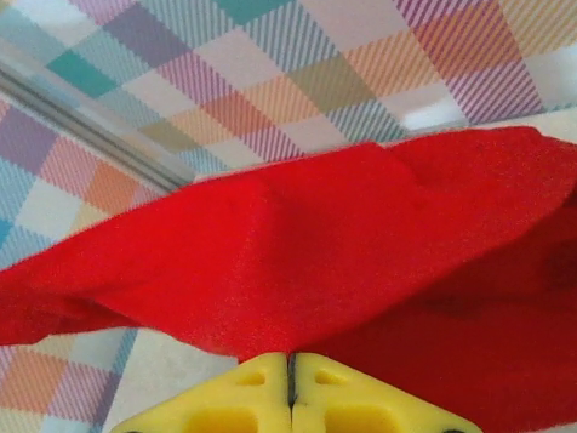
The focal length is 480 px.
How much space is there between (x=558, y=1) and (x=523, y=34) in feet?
0.149

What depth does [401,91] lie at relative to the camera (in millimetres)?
585

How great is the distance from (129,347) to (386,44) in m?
0.689

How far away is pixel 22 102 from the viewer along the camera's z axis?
76.7cm

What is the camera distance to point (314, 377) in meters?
0.081

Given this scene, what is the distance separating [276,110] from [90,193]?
39.7 cm

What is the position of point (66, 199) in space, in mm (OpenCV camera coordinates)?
(-387, -30, 820)

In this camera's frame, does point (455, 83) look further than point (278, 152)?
No

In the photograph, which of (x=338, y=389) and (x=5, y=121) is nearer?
(x=338, y=389)

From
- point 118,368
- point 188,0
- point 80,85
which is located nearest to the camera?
point 188,0

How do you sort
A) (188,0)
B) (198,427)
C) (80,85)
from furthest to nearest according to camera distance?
(80,85) → (188,0) → (198,427)

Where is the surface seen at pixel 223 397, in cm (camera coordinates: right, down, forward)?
(-1.0, 2.7, 7.3)

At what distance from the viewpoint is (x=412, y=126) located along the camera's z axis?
2.110 ft

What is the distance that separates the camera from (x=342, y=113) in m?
0.652

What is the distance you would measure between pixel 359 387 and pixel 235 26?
0.540 meters

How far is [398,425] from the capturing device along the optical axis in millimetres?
69

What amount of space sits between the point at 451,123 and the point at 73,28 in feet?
1.684

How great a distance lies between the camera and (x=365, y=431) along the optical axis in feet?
0.238

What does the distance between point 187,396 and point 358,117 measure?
0.611 metres

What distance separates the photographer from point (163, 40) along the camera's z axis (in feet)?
1.975

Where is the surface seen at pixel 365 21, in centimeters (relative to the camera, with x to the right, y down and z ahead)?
(8.2, -20.8, 49.9)

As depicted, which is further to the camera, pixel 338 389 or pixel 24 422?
pixel 24 422

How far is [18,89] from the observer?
75.2cm
